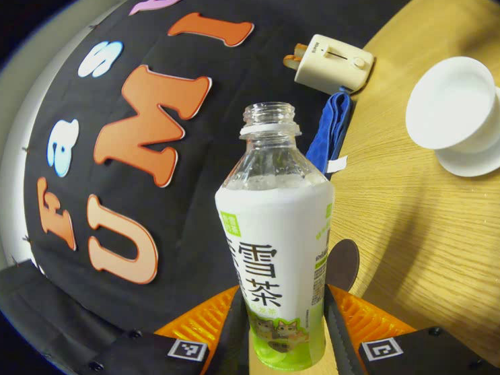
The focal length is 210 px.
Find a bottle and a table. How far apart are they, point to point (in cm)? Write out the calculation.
Bottle: pixel (277, 246), depth ~ 8.5 cm
Table: pixel (459, 246), depth ~ 10.2 cm
Difference in the image plane ~ 11.9 cm
Depth difference = 10.2 - 8.5 = 1.7 cm
Distance = sqrt(difference in the image plane**2 + depth difference**2) = sqrt(11.9**2 + 1.7**2) = 12.0 cm
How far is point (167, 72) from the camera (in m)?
0.46
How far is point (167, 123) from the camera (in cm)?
48.2
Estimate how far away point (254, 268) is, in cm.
9.2
